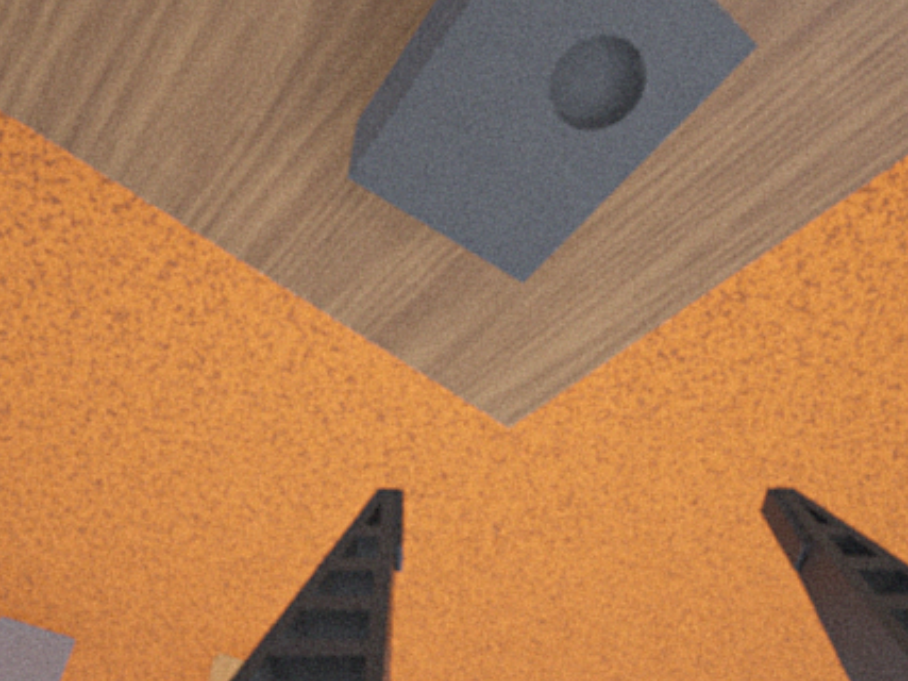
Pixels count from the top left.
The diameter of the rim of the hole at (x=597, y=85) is 37 millimeters.
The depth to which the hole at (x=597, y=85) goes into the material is 11 millimeters.
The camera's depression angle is 48°.
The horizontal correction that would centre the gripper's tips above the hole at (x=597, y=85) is 33 millimeters.
